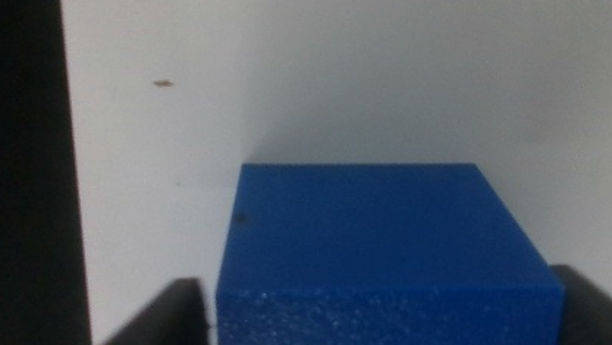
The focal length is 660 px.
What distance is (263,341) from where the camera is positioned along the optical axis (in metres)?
0.096

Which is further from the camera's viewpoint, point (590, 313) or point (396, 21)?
point (396, 21)

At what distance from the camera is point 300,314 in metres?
0.095

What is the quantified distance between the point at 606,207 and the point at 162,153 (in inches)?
4.00

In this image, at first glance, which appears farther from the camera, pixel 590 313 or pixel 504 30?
pixel 504 30

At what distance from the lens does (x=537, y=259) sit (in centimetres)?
10.8

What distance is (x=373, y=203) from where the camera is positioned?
0.124m

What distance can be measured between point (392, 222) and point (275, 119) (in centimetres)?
4.0

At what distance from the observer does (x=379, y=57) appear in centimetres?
13.9

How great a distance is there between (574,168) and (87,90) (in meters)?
0.107

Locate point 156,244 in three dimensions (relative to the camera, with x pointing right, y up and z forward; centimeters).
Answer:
(-3.3, -1.6, 15.0)

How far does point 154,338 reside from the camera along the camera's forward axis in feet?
0.316

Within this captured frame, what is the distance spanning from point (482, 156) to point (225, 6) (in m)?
0.064

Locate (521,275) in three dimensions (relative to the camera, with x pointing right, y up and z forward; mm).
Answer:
(33, -16, 101)

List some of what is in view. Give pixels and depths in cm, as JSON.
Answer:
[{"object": "blue cube", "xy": [385, 289], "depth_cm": 9.5}]

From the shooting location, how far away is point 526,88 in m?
0.142

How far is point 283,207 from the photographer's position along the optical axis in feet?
0.397

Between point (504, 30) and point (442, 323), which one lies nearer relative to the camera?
point (442, 323)
